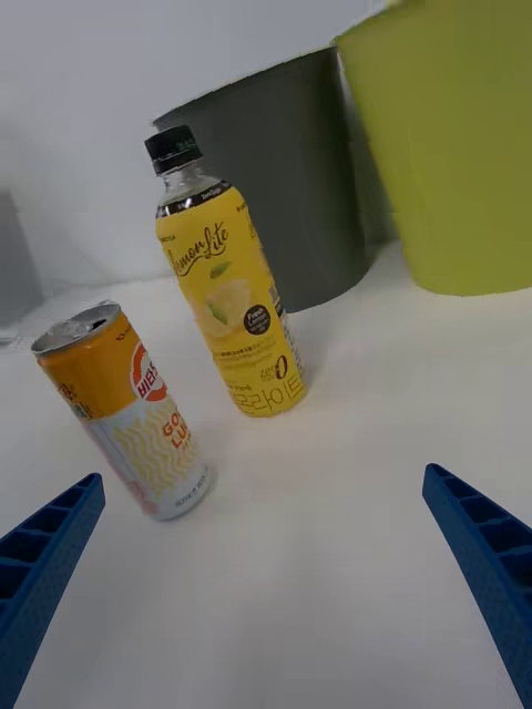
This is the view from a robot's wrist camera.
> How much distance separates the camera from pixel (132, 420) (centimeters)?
23.9 centimeters
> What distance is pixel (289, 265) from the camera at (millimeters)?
456 millimeters
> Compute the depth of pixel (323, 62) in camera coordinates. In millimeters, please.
379 millimeters
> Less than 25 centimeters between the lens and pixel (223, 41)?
no
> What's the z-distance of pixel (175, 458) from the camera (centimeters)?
26.1 centimeters
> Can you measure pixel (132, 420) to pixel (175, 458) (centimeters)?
3.9 centimeters
